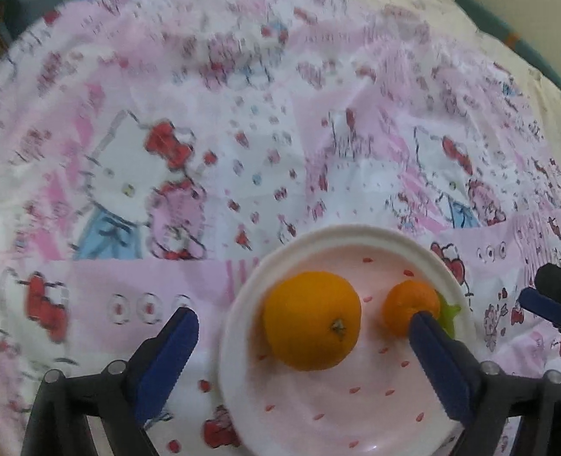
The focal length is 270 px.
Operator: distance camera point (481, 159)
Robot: approx. 280 millimeters
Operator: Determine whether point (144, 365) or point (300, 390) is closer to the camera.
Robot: point (144, 365)
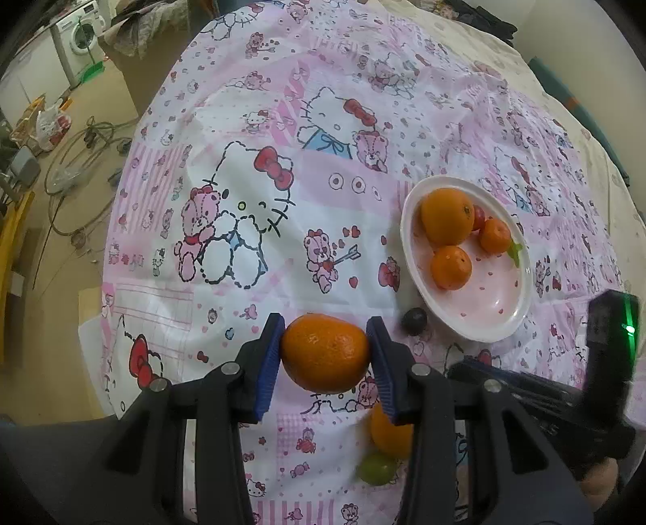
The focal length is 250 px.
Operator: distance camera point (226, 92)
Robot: approx. 231 millimeters
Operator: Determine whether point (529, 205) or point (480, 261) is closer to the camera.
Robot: point (480, 261)
